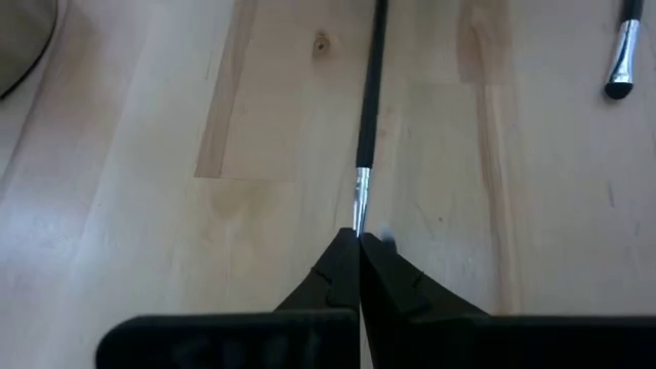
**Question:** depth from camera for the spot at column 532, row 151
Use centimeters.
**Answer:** 12.5 cm

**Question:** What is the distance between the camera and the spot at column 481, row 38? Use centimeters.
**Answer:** 14.3 cm

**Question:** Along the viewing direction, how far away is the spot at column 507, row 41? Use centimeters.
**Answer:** 14.1 cm

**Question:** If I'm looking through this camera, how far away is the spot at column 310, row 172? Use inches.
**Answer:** 5.2 in

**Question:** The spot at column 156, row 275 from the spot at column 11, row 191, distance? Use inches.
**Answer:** 3.3 in

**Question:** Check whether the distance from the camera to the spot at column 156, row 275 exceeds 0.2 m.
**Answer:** No

